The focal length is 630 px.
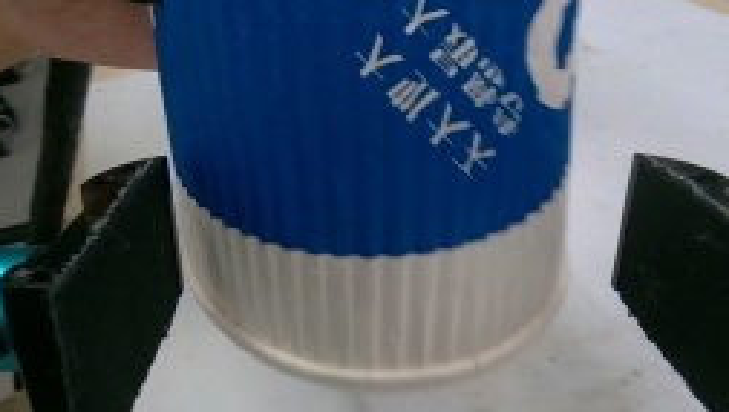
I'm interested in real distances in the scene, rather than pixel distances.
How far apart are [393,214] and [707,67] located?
0.43m

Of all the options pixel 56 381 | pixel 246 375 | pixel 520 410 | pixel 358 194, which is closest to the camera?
pixel 56 381

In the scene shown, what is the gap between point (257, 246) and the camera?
0.10m

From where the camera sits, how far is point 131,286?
0.292 ft

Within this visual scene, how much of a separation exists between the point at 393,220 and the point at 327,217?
0.01 metres

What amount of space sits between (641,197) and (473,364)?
0.133 feet

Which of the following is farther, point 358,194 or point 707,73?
point 707,73

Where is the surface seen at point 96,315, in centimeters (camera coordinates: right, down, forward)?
(-3.4, 1.4, 7.8)

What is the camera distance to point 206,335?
0.28 meters

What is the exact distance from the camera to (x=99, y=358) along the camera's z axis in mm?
78

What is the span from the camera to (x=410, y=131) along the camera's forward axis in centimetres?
9.2

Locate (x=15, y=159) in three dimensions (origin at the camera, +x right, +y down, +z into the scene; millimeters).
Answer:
(-999, -131, 1765)

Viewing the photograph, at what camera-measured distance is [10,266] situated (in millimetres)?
73

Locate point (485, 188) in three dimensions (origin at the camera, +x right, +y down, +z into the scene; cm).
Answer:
(1.9, -0.3, 9.9)

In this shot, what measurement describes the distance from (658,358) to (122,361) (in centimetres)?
22.1

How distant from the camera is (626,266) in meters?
0.11

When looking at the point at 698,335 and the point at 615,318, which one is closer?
the point at 698,335

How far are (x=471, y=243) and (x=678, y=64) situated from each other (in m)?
0.42

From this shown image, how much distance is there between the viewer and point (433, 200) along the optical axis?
0.318 feet

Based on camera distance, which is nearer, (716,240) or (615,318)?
(716,240)

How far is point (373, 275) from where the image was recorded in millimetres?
102

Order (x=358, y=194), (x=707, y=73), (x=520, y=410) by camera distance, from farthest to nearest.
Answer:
1. (x=707, y=73)
2. (x=520, y=410)
3. (x=358, y=194)

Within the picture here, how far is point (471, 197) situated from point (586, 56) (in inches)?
16.86
